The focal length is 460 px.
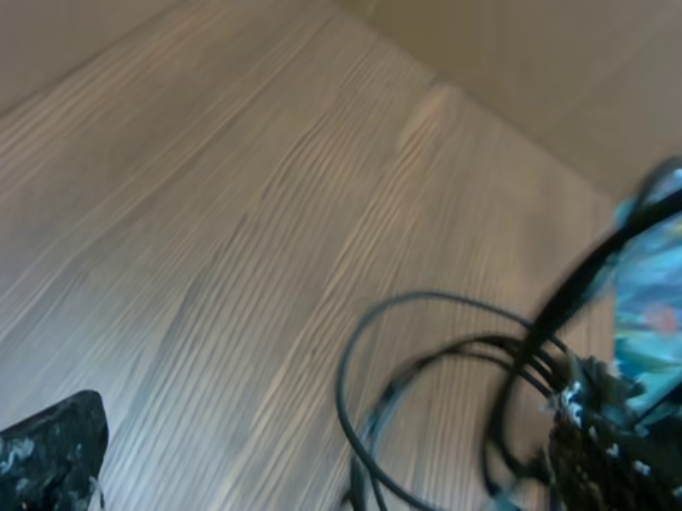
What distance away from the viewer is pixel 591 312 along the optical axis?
704 mm

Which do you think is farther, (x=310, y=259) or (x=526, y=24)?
(x=526, y=24)

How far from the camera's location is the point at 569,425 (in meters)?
0.09

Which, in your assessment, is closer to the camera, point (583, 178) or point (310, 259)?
point (310, 259)

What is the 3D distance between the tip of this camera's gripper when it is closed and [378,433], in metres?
0.41

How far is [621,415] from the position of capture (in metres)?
0.59

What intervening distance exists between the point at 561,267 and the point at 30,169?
2.355 feet

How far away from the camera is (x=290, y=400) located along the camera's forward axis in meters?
0.45

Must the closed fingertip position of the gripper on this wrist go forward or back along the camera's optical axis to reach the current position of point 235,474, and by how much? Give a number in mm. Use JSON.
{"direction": "forward", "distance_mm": 302}

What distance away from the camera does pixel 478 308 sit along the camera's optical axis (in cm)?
61.0

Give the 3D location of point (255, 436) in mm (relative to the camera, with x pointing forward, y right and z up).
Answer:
(419, -78, -165)

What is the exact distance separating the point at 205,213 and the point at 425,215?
30.6 cm

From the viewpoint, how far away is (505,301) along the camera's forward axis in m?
0.64

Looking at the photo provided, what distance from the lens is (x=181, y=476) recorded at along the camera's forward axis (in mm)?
379

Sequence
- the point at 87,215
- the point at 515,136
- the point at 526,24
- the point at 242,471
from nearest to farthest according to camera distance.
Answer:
1. the point at 242,471
2. the point at 87,215
3. the point at 526,24
4. the point at 515,136

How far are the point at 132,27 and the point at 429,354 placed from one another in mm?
555

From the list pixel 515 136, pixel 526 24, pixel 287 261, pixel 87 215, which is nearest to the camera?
pixel 87 215

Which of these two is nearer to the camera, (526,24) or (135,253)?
(135,253)

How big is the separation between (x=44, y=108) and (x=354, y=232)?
37.2 cm

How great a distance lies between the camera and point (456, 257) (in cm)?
64.0

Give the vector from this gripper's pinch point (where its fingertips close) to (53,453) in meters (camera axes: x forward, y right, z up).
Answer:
(-0.019, -0.046, 0.000)

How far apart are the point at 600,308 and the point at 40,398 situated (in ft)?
2.41

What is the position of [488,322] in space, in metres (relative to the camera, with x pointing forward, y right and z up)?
(0.605, 0.192, -0.088)

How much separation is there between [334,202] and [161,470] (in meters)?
0.36

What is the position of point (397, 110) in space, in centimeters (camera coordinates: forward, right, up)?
(74.5, 9.0, 23.4)

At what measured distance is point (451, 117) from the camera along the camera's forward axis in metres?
0.80

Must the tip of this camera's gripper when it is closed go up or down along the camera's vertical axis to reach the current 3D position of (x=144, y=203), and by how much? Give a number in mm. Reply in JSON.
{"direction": "up", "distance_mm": 89}
